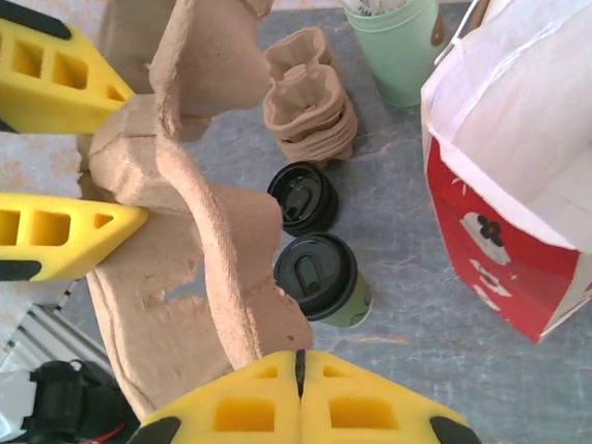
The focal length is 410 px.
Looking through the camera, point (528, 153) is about 14.7 in away.
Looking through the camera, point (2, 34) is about 4.8 in away.
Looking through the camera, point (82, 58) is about 5.3 in away.
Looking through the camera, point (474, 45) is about 10.0 in away.
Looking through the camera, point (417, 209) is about 19.6 in away.
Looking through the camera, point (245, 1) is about 5.3 in away.
